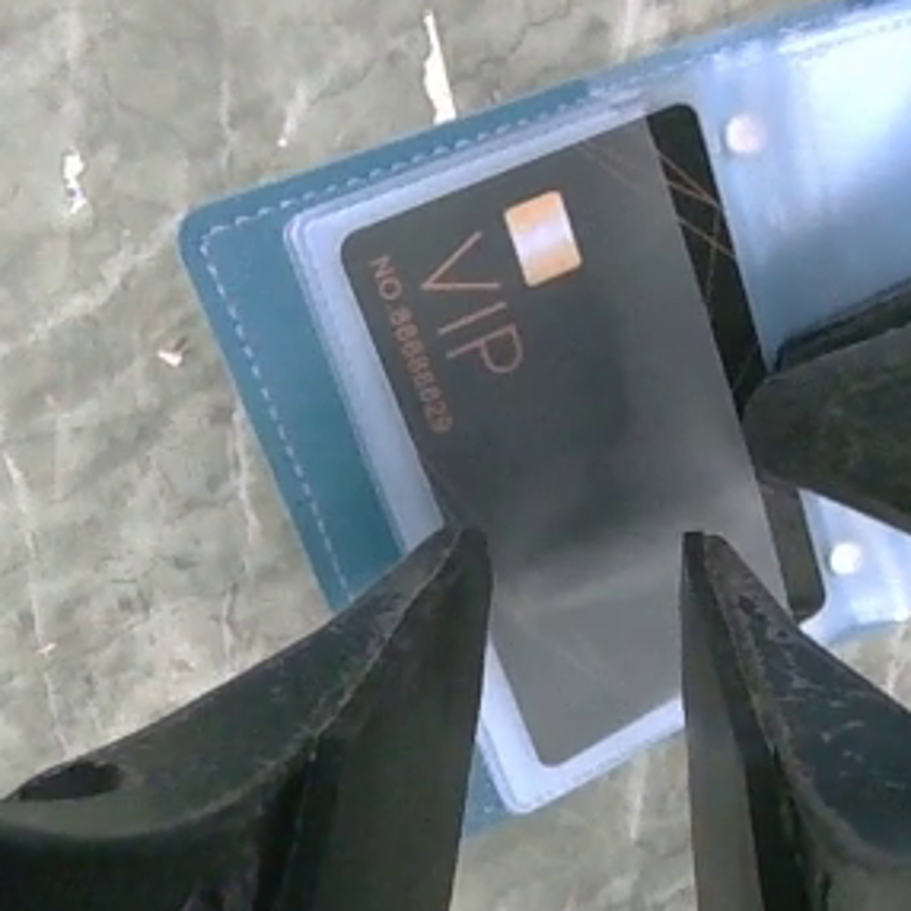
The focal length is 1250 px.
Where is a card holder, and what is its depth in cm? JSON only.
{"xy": [893, 119], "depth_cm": 18.4}
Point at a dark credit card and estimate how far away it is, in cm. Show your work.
Location: (539, 307)
Edge pixels: (440, 502), (757, 378)
Span in pixels = sqrt((757 - 440)^2 + (502 - 378)^2) = 340 px
Actual span: about 5.0 cm
Depth = focal length * actual span / span in pixels = 1250 * 5.0 / 340 = 18.4 cm
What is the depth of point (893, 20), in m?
0.181
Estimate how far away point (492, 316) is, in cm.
16.8
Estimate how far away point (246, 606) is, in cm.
17.8
